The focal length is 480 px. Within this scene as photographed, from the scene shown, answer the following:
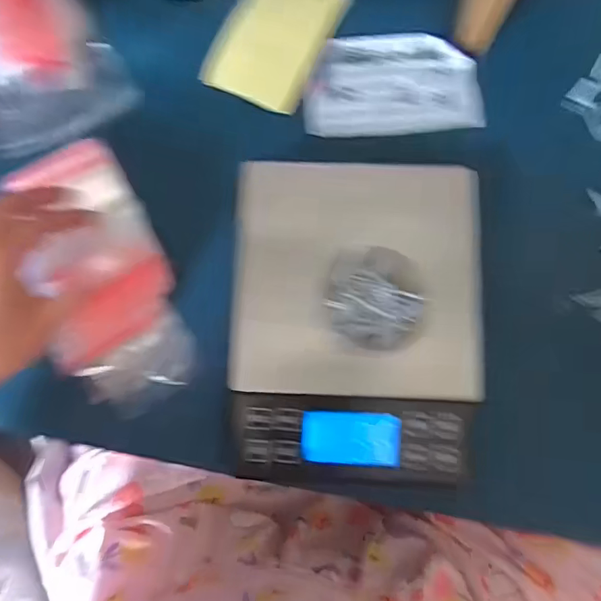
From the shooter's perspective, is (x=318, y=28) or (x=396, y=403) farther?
(x=318, y=28)

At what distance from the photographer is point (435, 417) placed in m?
0.321

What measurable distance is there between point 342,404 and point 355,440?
0.98 inches

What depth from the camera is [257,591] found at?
310 millimetres

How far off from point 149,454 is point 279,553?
12.1 centimetres

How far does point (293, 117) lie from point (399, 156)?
0.302 ft

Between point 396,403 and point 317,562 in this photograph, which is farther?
point 317,562

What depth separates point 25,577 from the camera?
435 mm

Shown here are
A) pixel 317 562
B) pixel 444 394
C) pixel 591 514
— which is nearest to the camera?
pixel 444 394

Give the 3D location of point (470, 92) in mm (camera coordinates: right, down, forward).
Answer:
(131, -161, 372)

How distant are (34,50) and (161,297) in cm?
20.9

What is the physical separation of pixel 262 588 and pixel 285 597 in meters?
0.016

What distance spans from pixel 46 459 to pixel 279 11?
0.429m

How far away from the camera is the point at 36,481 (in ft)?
1.422

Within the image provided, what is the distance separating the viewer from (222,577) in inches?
12.60

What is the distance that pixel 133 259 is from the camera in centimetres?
33.0

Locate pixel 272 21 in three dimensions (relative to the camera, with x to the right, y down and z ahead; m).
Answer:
(-0.022, -0.217, 0.375)

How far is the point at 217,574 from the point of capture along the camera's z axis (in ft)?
1.066

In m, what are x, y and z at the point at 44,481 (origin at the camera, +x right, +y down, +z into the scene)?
(-0.227, 0.161, 0.433)

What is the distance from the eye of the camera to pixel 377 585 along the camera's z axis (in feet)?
1.142

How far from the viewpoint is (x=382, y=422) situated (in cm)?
32.3

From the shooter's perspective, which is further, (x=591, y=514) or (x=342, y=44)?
(x=591, y=514)

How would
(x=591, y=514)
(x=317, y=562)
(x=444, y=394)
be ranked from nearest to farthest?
(x=444, y=394)
(x=317, y=562)
(x=591, y=514)
